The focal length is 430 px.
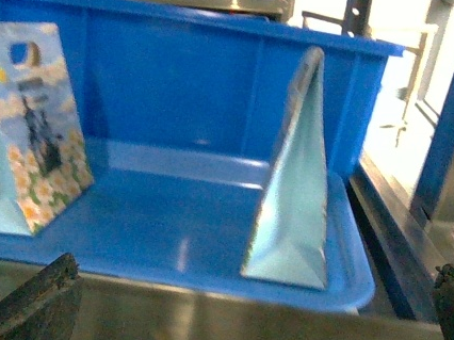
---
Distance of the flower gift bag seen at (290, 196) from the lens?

The scene depth at the flower gift bag seen at (290, 196) is 28.5 cm.

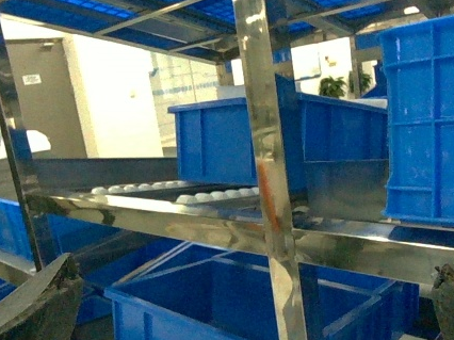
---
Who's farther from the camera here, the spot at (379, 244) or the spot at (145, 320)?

Measured from the camera, the farther of the spot at (379, 244) and the spot at (145, 320) is the spot at (145, 320).

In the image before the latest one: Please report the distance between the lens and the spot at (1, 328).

Measured from the camera, the spot at (1, 328) is 7.2 cm away.

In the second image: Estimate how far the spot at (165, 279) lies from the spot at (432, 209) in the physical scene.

The segment joining the spot at (432, 209) and the spot at (165, 279) has a length of 72.8 cm.

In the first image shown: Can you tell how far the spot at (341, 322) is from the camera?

In camera coordinates, the spot at (341, 322) has a depth of 23.1 cm.

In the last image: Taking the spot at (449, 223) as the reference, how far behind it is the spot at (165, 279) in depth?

From the viewpoint, the spot at (165, 279) is farther than the spot at (449, 223) by approximately 63.0 cm.

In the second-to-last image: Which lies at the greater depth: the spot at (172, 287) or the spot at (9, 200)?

Seen from the camera, of the spot at (172, 287) and the spot at (9, 200) the further one is the spot at (9, 200).

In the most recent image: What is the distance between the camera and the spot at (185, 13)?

From where the picture was taken, the spot at (185, 13) is about 101.8 cm away.

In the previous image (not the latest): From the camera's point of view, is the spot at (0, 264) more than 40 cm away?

No.

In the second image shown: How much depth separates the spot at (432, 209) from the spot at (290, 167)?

The depth of the spot at (290, 167) exceeds that of the spot at (432, 209) by 6.9 cm.

